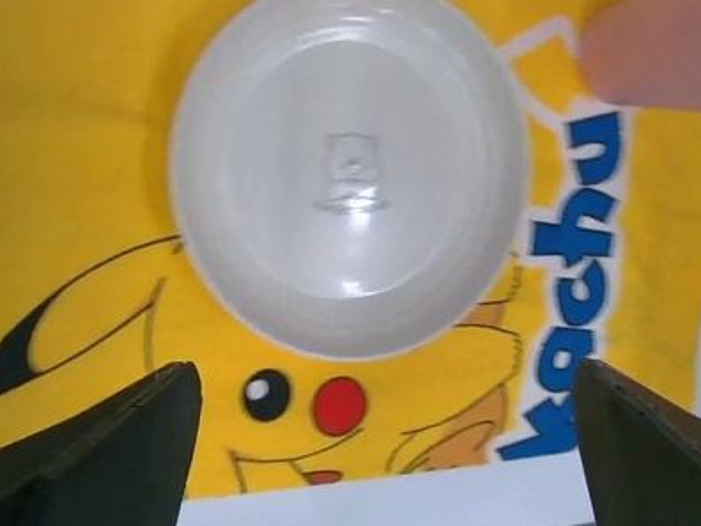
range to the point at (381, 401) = 40.9 centimeters
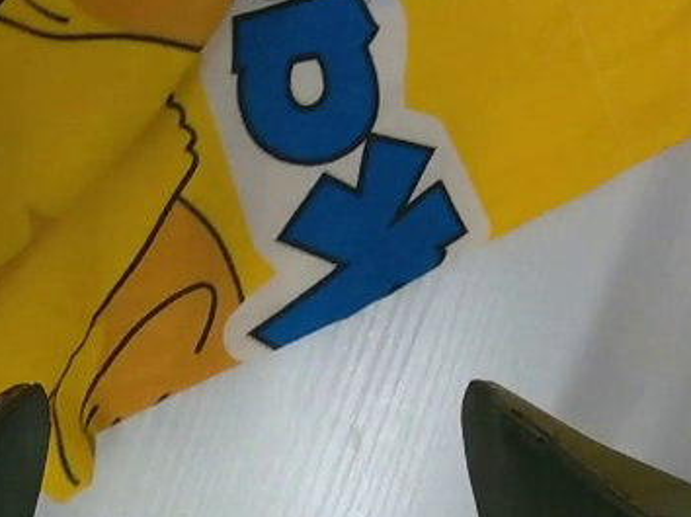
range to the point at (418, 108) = 22.7 centimeters
